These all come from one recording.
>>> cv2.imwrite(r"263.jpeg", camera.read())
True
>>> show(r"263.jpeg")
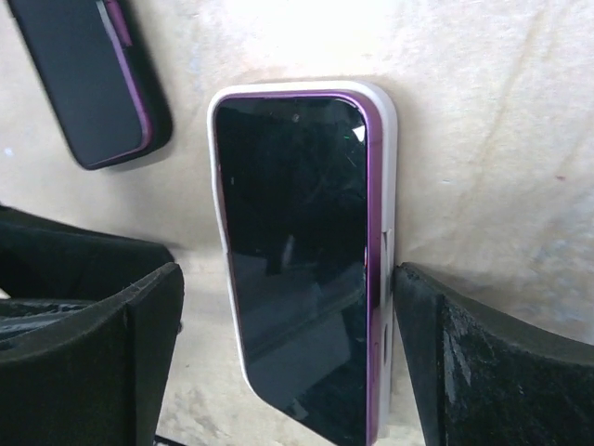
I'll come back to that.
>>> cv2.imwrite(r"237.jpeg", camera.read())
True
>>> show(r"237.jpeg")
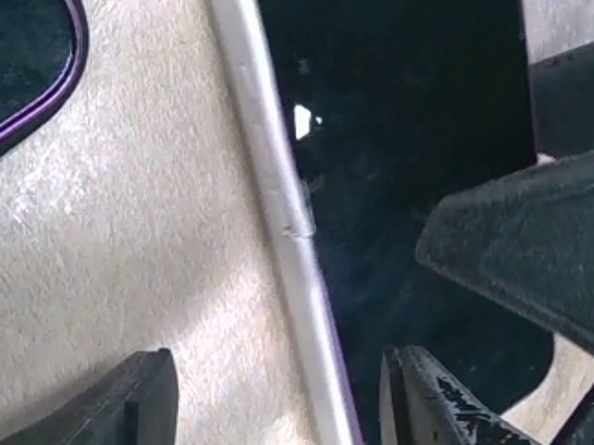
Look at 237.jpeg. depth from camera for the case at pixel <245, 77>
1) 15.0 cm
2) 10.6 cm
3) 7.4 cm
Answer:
1
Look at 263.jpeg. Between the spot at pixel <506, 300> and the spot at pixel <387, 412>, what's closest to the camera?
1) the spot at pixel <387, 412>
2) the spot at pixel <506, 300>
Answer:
2
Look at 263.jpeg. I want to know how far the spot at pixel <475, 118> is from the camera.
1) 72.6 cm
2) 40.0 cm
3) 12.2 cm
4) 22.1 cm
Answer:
3
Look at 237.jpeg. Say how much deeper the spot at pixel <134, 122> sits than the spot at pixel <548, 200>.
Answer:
2.2 cm
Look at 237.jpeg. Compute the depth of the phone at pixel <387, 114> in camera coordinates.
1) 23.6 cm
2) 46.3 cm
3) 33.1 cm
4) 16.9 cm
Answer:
4
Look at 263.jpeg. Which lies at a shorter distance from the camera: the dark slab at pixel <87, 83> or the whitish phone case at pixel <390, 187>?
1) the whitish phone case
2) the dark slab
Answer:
1
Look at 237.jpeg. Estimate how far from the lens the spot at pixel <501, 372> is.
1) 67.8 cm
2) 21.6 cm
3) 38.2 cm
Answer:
2
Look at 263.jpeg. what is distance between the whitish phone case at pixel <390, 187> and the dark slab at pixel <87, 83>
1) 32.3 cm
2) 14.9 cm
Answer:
2
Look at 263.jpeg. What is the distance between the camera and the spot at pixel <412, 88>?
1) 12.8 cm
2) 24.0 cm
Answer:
1
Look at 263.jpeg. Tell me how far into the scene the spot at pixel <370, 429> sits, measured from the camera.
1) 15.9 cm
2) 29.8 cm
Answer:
1
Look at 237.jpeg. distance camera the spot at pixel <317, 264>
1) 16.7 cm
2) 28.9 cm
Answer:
1
